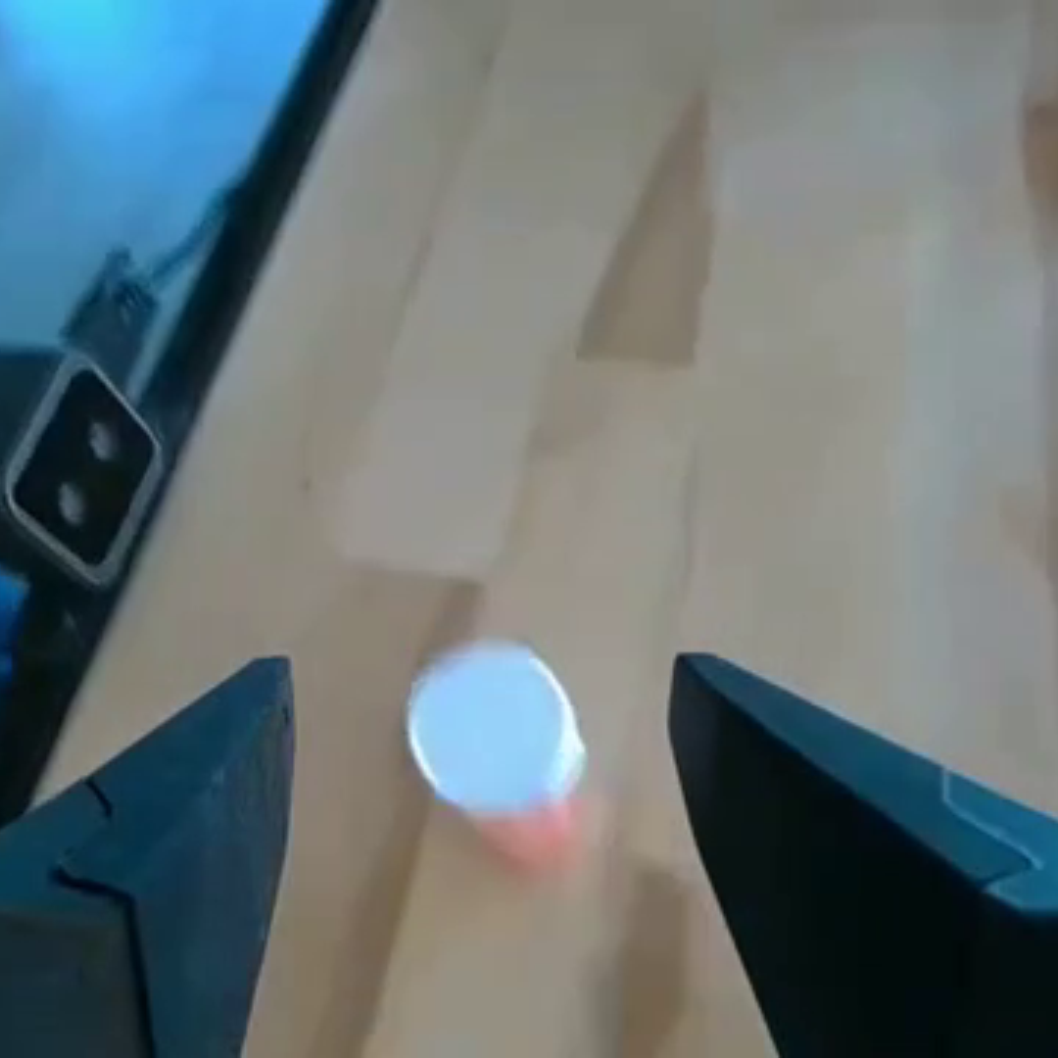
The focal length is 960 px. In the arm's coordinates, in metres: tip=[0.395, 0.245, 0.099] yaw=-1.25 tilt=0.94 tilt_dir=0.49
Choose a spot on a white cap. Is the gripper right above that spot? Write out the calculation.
White cap: at (492, 724)
Going straight down, the gripper lands at: (538, 801)
Error right in the picture ≈ -0.006 m
Error up in the picture ≈ 0.013 m
Picture right, in the arm's axes = (cos(yaw), sin(yaw)) = (cos(-1.25), sin(-1.25)) = (0.315, -0.949)
Picture up, in the arm's axes = (-sin(yaw), cos(yaw)) = (0.949, 0.315)
Move = error right × picture right + error up × picture up = -0.006 × (0.315, -0.949) + 0.013 × (0.949, 0.315) = (0.010, 0.010) m
Goal = tip + move = (0.395, 0.245) + (0.010, 0.010) = (0.405, 0.255) m
Length of the move = √(0.010² + 0.010²) = 0.014 m
Lined up (within 0.02 m)? 0.014 < 0.02, so yes
